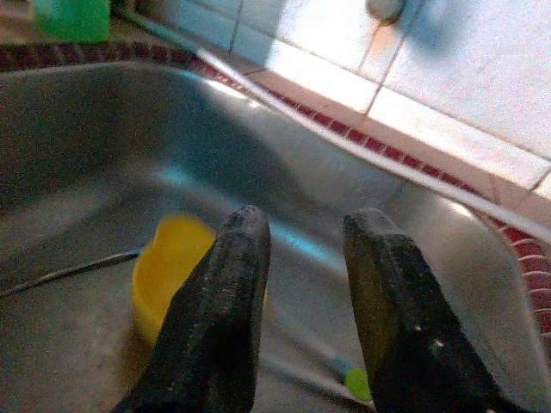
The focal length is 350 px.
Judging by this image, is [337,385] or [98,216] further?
[98,216]

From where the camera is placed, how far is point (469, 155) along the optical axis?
1.244 ft

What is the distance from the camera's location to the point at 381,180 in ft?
1.08

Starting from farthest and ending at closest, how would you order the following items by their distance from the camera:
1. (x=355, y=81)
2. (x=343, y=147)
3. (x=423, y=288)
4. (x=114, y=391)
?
(x=355, y=81), (x=343, y=147), (x=114, y=391), (x=423, y=288)

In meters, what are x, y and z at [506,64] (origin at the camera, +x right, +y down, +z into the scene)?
(0.224, -0.134, 0.335)

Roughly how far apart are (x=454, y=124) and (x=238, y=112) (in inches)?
9.12

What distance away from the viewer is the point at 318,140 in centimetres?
34.2

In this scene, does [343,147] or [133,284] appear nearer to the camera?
[133,284]

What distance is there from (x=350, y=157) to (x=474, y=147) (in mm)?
150

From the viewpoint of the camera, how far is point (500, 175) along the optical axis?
1.227 feet

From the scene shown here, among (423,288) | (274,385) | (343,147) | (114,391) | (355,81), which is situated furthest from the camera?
(355,81)

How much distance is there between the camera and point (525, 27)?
1.046ft

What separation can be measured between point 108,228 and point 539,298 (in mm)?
370

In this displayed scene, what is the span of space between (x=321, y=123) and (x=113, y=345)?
27.0 cm

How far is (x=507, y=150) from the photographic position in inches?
14.30

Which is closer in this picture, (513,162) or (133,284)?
(133,284)

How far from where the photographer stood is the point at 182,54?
371 mm

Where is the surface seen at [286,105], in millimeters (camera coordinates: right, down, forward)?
(11, -98, 348)

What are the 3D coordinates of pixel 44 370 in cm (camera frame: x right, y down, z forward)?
(-16.4, 11.9, 24.7)

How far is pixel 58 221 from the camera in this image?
0.34 m

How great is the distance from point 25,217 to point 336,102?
0.34 meters

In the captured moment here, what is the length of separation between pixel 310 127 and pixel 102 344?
0.26 meters

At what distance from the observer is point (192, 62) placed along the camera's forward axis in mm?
376
